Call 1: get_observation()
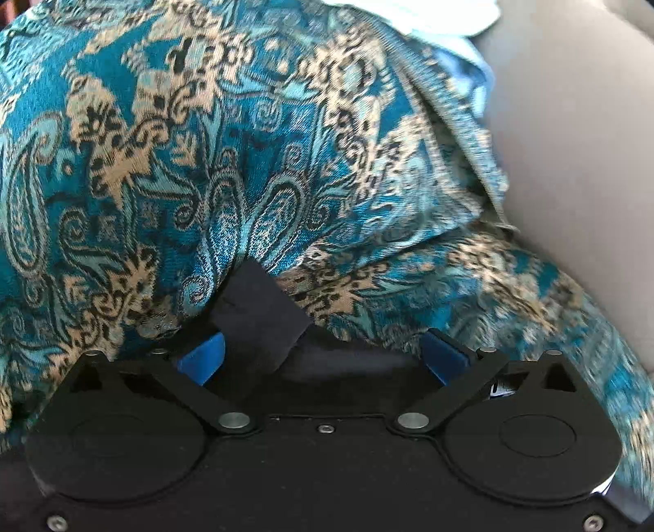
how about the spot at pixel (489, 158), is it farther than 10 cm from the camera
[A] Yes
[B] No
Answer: A
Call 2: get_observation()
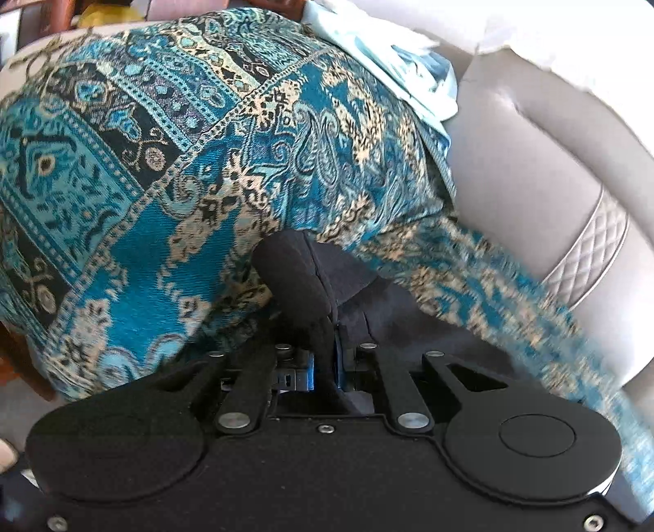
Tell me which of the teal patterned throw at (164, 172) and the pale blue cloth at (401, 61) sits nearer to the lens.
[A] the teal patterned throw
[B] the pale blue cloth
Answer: A
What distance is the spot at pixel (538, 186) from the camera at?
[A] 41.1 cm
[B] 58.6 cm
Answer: A
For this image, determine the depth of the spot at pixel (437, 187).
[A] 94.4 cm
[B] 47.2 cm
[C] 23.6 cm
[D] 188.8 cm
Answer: B
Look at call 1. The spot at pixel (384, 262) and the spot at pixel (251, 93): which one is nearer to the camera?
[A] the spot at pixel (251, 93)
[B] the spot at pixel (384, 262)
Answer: A
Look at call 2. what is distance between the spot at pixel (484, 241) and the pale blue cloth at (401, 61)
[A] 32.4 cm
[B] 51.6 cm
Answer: A
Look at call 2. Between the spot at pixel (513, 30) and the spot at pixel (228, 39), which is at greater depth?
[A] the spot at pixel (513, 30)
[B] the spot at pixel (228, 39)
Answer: A
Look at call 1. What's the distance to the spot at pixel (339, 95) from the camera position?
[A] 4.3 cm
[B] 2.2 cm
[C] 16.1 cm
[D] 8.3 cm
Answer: C
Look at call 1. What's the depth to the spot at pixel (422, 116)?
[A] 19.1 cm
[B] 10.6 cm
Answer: A
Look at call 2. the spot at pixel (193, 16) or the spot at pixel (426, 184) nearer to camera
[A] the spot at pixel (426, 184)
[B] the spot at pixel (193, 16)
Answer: B
